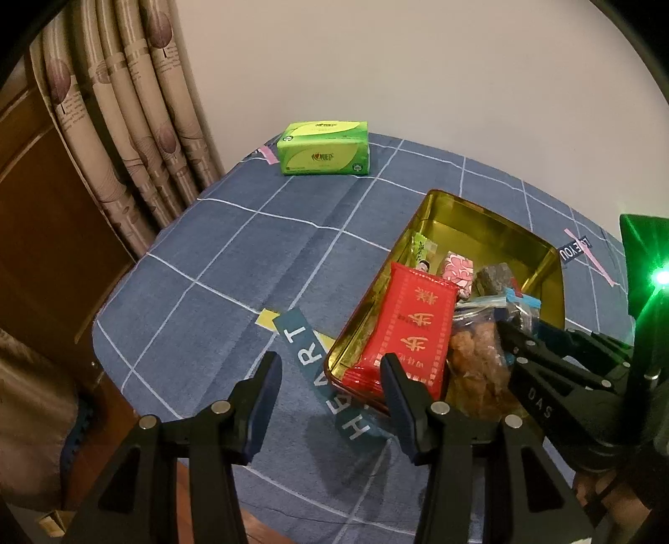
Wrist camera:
Of the pair the spot at pixel (464, 381) and the dark label @ (307, 354), the one farther out is the dark label @ (307, 354).
Of the pair the spot at pixel (407, 468) and the spot at pixel (285, 269), the one farther out is the spot at pixel (285, 269).
Of the pair the spot at pixel (339, 273) and the spot at pixel (446, 281), the one farther out is the spot at pixel (339, 273).
Of the pair the spot at pixel (219, 286) and the spot at pixel (351, 342), the one farther out is the spot at pixel (219, 286).
distance from the spot at pixel (219, 286) to the dark label @ (307, 354) is roughly 12.4 cm
